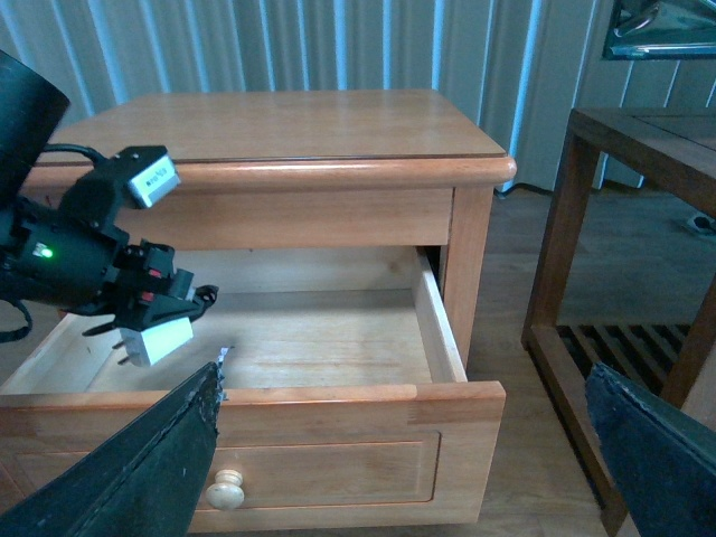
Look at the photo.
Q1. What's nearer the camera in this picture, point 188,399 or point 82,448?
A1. Closer: point 188,399

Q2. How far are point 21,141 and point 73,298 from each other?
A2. It's about 3.7 inches.

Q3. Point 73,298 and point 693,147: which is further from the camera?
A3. I'd go with point 693,147.

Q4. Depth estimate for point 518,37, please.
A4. It's 54.2 inches away.

